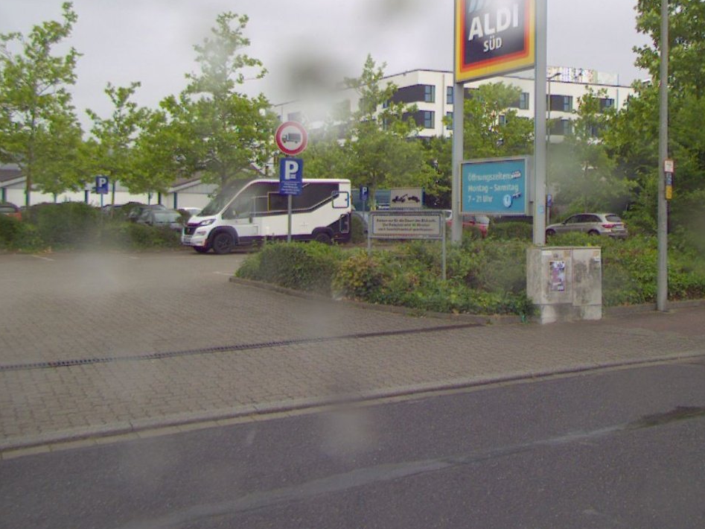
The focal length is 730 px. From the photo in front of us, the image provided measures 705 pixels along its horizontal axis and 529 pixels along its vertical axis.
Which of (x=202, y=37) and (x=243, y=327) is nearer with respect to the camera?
(x=243, y=327)

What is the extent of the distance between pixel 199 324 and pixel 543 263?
4765 mm

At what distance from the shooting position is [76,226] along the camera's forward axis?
26894mm

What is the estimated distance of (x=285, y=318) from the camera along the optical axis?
32.2 ft

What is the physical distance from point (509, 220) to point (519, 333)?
3042 centimetres

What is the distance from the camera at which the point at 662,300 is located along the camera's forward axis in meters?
11.7

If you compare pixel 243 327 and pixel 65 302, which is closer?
pixel 243 327

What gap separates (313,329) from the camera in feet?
29.9

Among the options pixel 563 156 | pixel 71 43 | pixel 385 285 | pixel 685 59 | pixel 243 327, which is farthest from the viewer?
pixel 563 156

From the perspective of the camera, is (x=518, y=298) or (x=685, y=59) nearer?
(x=518, y=298)

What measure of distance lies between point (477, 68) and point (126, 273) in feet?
25.8

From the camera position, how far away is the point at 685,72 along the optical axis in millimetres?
19048

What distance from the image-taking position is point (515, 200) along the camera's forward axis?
12013 mm

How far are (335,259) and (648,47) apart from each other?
556 inches

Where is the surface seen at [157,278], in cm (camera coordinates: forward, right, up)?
(1417, -370, -24)

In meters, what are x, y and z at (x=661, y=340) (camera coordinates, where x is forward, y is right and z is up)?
(9.24, 3.92, -0.93)

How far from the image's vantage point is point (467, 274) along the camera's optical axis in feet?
40.2

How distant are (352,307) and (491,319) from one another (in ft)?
6.67

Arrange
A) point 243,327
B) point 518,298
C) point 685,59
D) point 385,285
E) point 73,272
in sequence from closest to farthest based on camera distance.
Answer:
point 243,327 → point 518,298 → point 385,285 → point 73,272 → point 685,59

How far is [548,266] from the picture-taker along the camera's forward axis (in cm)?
1035

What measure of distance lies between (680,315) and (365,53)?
25.5m

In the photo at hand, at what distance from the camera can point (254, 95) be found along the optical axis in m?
29.9

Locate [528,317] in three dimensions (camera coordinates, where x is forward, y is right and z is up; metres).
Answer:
(10.30, 2.47, -0.71)
